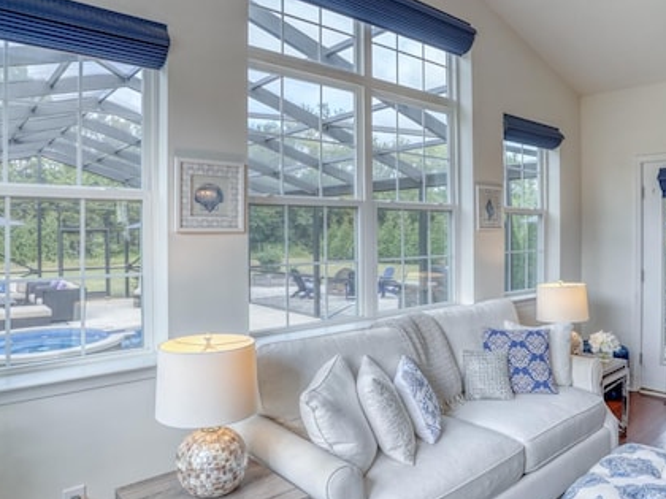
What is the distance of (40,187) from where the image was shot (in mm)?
2052

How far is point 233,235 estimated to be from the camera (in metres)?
2.42

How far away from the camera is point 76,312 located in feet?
7.08

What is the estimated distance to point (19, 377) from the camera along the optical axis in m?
1.99

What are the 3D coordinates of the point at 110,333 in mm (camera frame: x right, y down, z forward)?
(-929, 353, 2237)

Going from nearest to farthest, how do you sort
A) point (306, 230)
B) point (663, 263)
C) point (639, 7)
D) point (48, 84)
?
point (48, 84), point (306, 230), point (639, 7), point (663, 263)

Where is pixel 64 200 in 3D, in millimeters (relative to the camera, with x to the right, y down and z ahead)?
(-1055, -194, 2118)

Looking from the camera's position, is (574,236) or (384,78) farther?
(574,236)

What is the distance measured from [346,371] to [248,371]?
0.51 metres

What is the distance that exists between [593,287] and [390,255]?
8.04 feet

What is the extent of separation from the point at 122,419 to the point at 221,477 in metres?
0.58

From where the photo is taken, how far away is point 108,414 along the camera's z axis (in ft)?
6.80

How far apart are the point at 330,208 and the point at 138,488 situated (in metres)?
1.66

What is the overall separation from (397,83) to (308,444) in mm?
2269

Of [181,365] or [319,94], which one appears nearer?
[181,365]

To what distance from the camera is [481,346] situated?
3029 mm

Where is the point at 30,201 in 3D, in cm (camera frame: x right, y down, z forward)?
(-114, -18, 205)

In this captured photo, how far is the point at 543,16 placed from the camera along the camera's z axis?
3689 mm

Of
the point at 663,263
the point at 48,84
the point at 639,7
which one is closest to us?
the point at 48,84

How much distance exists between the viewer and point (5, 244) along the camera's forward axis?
2006 mm

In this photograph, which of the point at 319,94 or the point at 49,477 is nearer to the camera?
the point at 49,477

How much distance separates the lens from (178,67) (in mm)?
2270

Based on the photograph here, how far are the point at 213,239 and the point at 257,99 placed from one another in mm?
784
